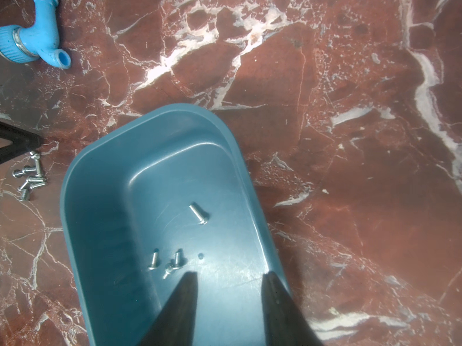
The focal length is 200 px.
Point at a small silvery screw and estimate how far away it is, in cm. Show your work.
Location: (199, 213)
Opposite edges: (192, 203), (205, 223)
Apparent size = sqrt((205 - 192)^2 + (223 - 203)^2) = 24 px
Real size ≈ 2.4 cm
Depth = focal length * real size / apparent size = 200 * 2.4 / 24 = 20.0 cm
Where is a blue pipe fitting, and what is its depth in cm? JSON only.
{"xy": [24, 45], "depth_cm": 24.0}
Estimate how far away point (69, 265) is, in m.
0.252
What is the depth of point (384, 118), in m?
0.169
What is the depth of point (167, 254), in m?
0.213
